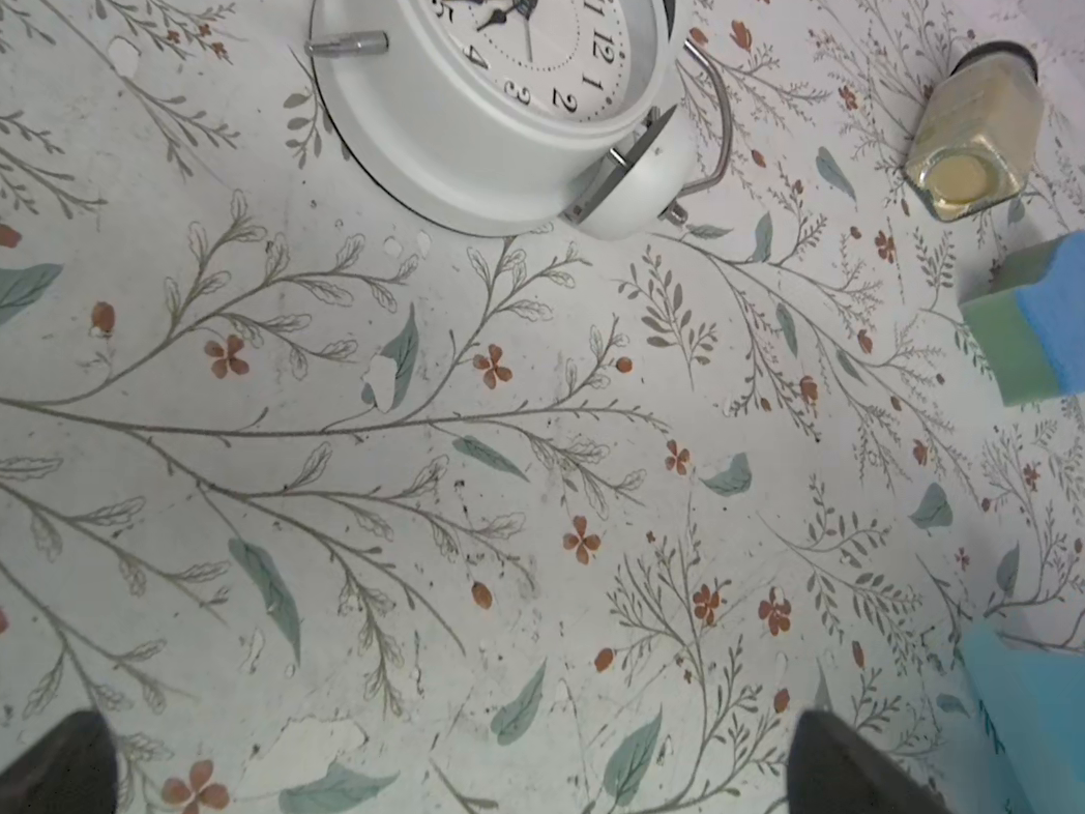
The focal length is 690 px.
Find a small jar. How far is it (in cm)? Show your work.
Location: (976, 134)
Edges: (948, 221), (1013, 41)
Apparent span = sqrt((1013 - 948)**2 + (221 - 41)**2) = 191 px
True span ~ 10.7 cm
Depth = focal length * true span / apparent span = 690 * 10.7 / 191 = 38.7 cm
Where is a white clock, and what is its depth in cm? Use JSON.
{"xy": [505, 30], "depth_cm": 21.5}
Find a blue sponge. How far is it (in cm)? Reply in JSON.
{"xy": [1054, 315], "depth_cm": 36.2}
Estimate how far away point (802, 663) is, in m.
0.267
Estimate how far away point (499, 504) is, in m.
0.224
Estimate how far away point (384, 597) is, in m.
0.200
